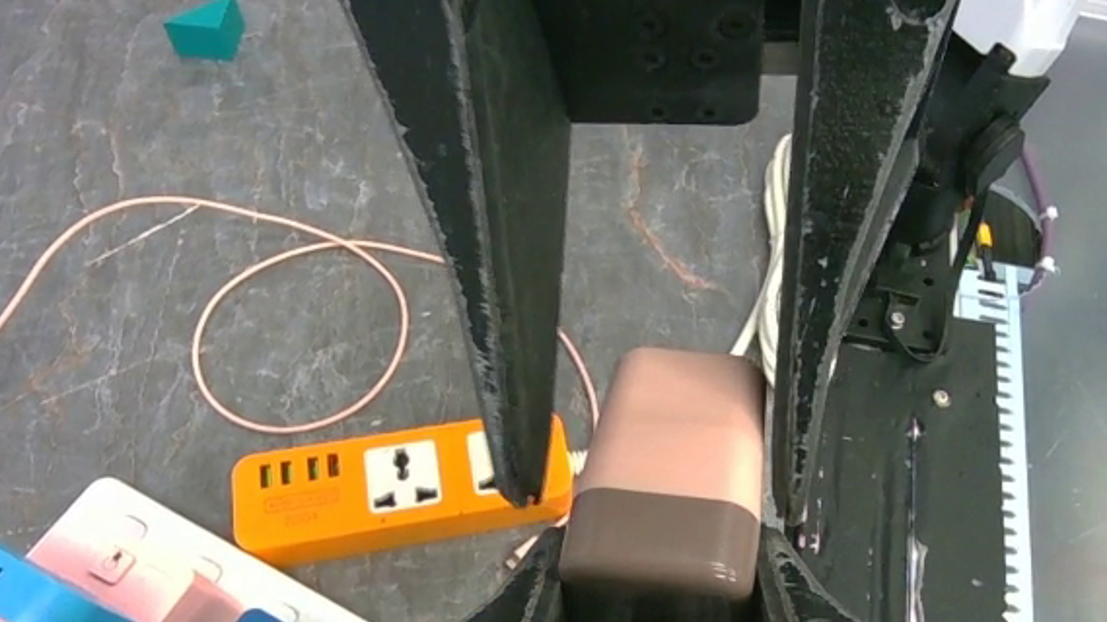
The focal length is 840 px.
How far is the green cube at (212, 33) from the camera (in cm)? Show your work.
True size ≈ 4.5 cm
Opposite edges: (175, 49), (242, 21)
Size in the image = √((242 - 175)² + (49 - 21)²) = 73 px
Depth = focal length · true size / size in the image = 840 · 4.5 / 73 = 51.8 cm
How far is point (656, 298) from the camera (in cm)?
50.6
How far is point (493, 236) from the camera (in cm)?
11.9
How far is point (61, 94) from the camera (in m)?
0.52
